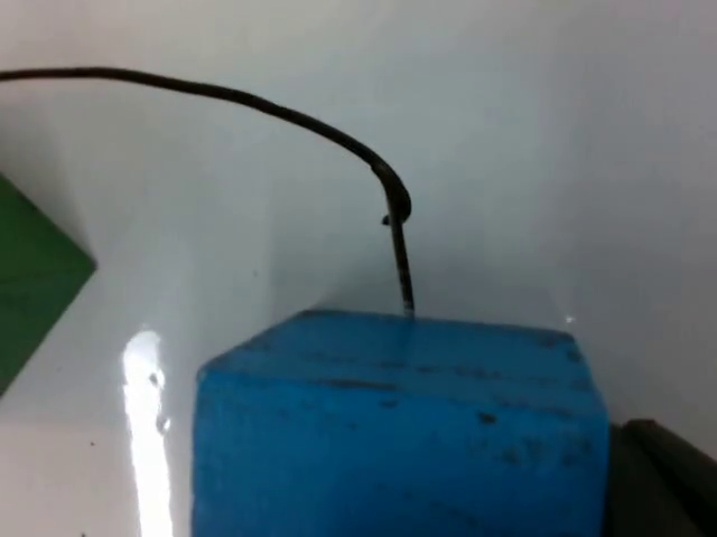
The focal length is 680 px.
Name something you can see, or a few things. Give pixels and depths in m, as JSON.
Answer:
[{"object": "blue cube", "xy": [403, 436], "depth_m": 0.083}, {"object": "green cube", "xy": [28, 291], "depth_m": 0.128}]

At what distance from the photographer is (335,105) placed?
125mm

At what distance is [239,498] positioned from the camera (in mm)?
91

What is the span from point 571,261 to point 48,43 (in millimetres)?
110

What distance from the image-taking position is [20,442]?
153 mm

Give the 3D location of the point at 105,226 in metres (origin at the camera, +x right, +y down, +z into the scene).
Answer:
(-0.051, -0.013, 0.140)

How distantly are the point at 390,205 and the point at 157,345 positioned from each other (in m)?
0.057

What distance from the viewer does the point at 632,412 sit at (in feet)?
0.394

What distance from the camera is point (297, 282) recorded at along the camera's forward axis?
0.132m

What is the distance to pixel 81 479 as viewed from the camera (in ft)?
0.494

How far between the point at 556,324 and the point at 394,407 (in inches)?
1.93

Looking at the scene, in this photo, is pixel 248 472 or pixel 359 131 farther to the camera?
pixel 359 131

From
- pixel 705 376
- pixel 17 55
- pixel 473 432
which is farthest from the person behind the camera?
pixel 17 55

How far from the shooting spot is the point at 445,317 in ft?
0.413

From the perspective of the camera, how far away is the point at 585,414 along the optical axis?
80mm

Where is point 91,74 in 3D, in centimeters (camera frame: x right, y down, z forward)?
(-5.3, -4.2, 13.6)

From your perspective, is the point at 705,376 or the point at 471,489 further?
the point at 705,376
